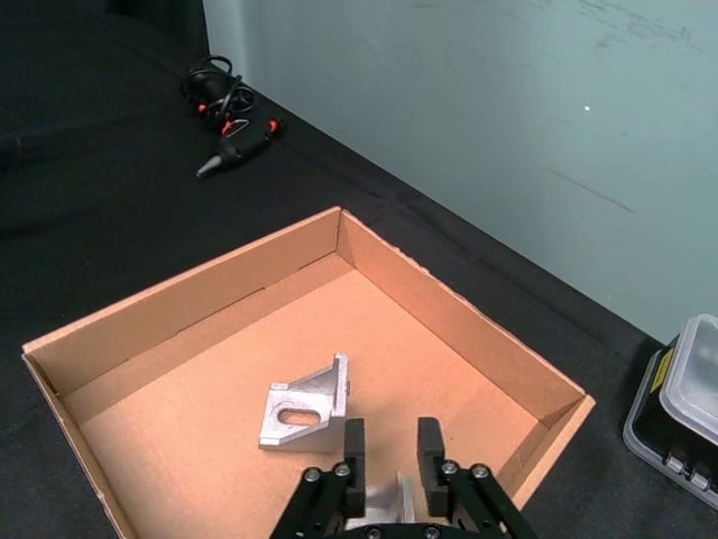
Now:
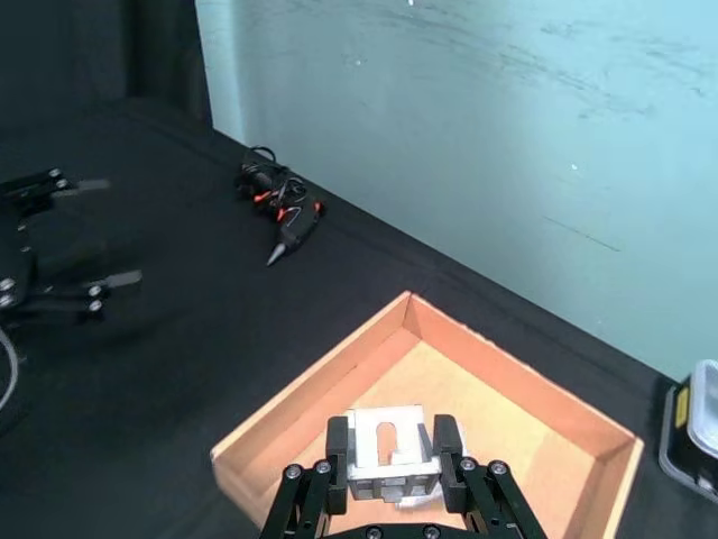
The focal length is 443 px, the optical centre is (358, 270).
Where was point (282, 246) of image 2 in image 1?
[217, 158]
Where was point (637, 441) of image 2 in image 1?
[588, 399]
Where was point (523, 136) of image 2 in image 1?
[531, 72]
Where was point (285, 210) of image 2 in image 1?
[231, 122]
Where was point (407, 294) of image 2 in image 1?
[336, 209]
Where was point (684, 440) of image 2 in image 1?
[655, 408]
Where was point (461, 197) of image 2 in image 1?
[461, 146]
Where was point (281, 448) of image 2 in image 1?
[140, 366]
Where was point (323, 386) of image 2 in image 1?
[212, 301]
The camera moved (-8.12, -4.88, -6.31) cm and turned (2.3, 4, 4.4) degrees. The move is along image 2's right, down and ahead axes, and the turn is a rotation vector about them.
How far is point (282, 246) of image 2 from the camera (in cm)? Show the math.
In image 1: (217, 158)
Lens distortion: small
With the camera's turn undone = (217, 158) rotated by (-2.3, -4, -4.4) degrees = (176, 187)
Shift in x = 176 − 282 = -106 px
Pixels from centre = 176 − 358 = -182 px
Depth = (focal length × move right − pixels from centre × move ahead) / shift = (443 × (-8.12) − (-182) × (-6.31)) / (-106) = (-3597.16 − 1148.42) / (-106) = -4745.58 / (-106) = 44.8 cm
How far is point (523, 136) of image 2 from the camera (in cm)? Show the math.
In image 1: (531, 72)
Lens distortion: small
With the camera's turn undone = (531, 72) rotated by (-2.3, -4, -4.4) degrees = (479, 86)
Shift in y = 86 − 136 = -50 px
Pixels from centre = 86 − 270 = -184 px
Depth = (focal length × move down − pixels from centre × move ahead) / shift = (443 × (-4.88) − (-184) × (-6.31)) / (-50) = (-2161.84 − 1161.04) / (-50) = -3322.88 / (-50) = 66.5 cm
